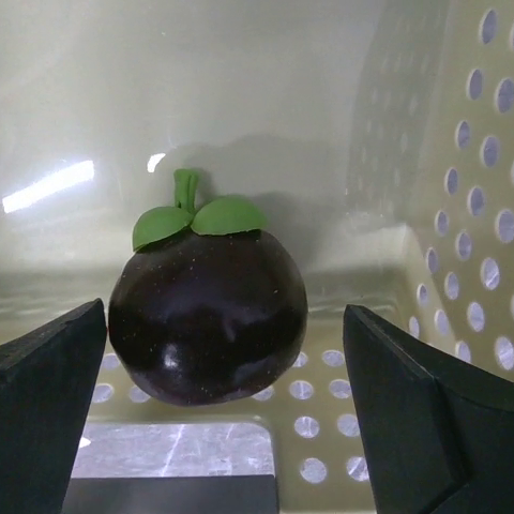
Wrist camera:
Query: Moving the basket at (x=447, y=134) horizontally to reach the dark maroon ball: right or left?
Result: Left.
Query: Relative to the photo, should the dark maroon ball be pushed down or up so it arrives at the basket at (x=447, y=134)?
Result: Up.
